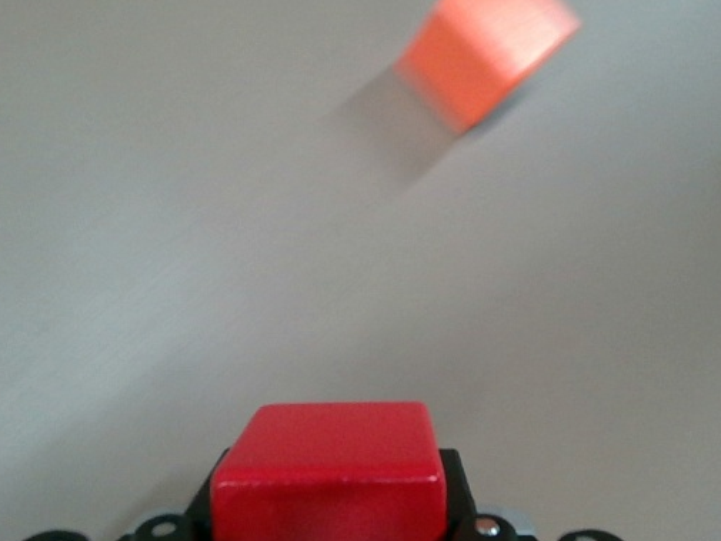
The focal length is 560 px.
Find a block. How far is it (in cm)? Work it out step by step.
Pixel: (330, 490)
Opposite edges: (212, 503), (444, 503)
Apparent size = 444 − 212 = 232 px
True size ≈ 4.7 cm
Depth = focal length × true size ÷ apparent size = 560 × 4.7 ÷ 232 = 11.3 cm
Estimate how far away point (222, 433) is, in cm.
20.2
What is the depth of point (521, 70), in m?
0.234
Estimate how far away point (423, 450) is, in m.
0.120
